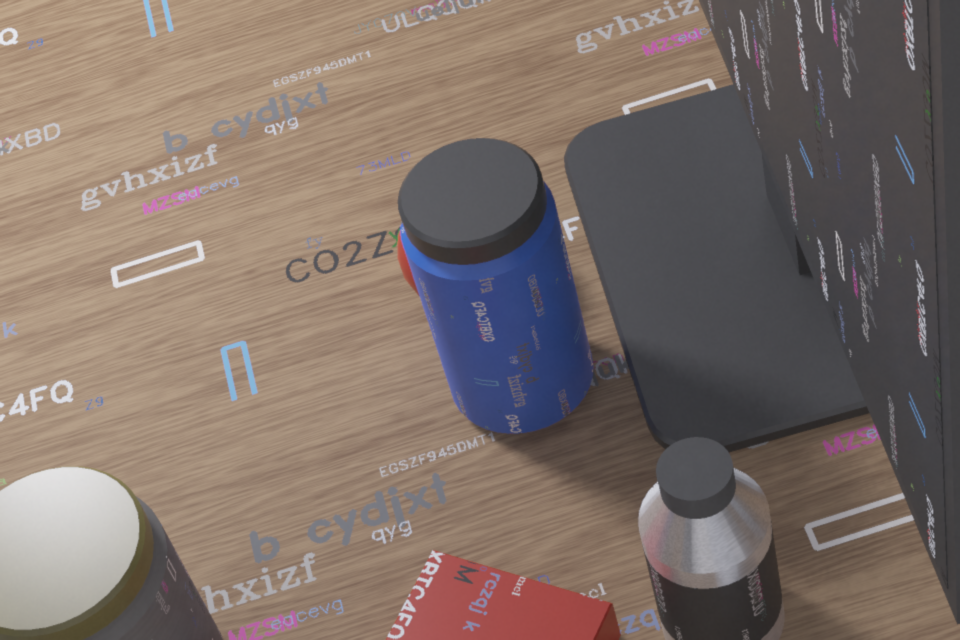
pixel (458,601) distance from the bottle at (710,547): 0.130 metres
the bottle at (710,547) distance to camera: 0.831 metres
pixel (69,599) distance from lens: 0.834 metres
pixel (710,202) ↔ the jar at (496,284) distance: 0.184 metres
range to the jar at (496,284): 0.904 metres
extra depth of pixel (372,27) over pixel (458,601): 0.283 metres
